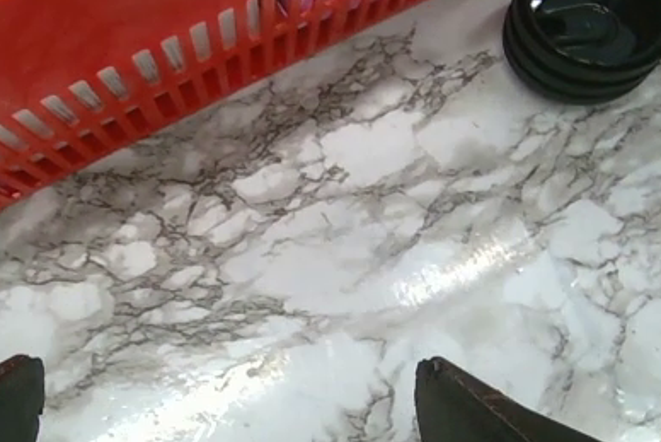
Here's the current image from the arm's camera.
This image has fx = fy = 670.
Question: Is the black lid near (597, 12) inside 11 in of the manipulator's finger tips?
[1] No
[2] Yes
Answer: [1] No

